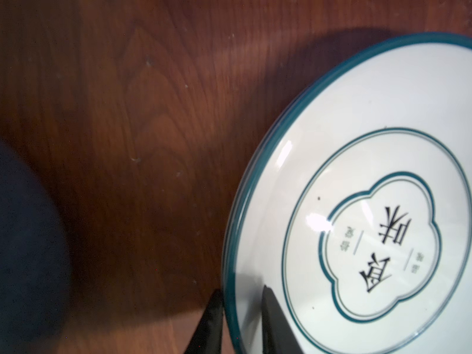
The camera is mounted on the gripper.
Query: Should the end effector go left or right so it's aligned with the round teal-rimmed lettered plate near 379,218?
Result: Right, I think.
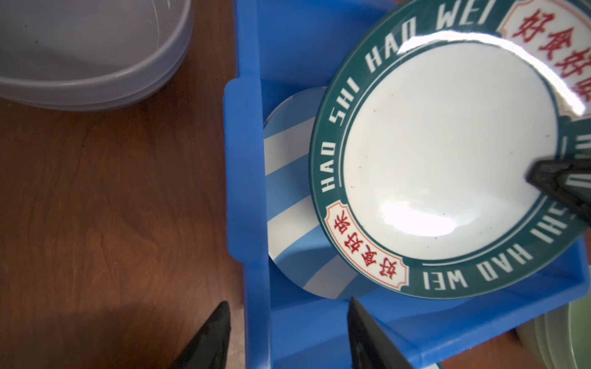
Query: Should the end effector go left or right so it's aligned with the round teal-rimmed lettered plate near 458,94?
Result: Right, I think.
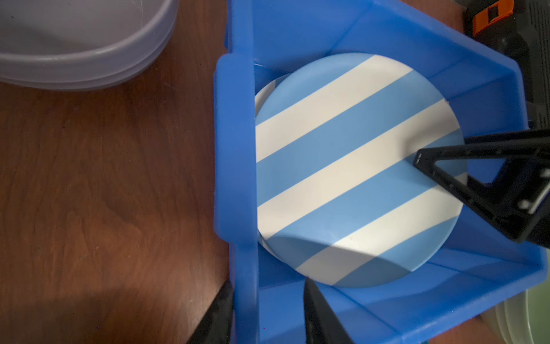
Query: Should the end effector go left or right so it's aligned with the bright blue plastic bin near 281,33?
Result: Right, I think.
